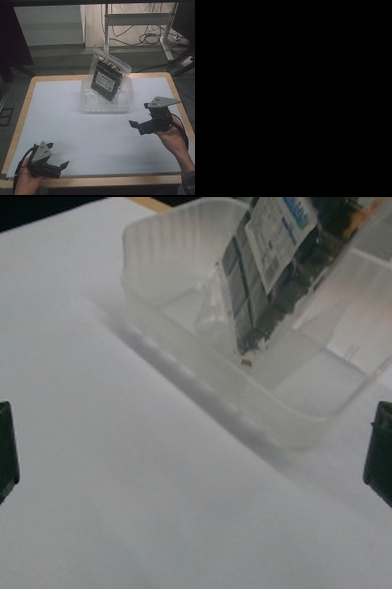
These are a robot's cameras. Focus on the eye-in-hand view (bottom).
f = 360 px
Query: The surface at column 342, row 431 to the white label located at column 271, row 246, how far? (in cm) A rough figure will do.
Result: 15
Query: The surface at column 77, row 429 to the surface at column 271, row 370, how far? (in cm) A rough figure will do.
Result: 17
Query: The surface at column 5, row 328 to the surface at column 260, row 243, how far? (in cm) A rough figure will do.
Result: 26
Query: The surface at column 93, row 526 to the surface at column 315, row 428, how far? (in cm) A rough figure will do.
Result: 16
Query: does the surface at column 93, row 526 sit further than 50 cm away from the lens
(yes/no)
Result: no
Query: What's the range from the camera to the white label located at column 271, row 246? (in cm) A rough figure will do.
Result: 27
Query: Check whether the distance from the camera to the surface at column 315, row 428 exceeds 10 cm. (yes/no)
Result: yes
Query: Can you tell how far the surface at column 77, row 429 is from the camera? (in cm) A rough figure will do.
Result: 27
